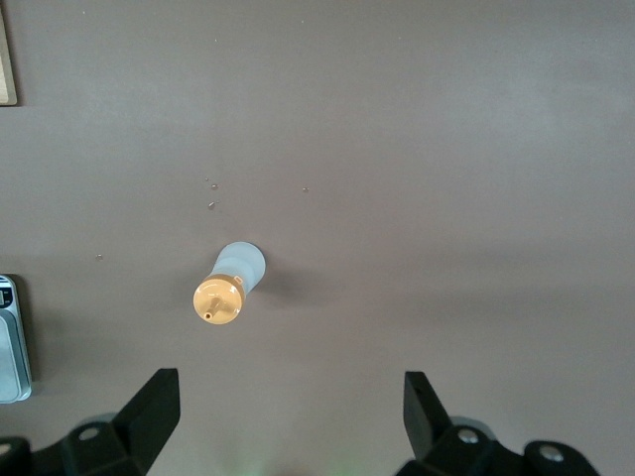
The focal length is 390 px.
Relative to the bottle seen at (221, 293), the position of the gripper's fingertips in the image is lower.
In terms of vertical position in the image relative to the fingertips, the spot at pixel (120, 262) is further up.
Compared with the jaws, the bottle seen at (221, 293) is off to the left.
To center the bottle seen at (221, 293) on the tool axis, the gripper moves 93 mm to the left and 27 mm down.
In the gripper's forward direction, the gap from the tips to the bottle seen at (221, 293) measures 252 mm.
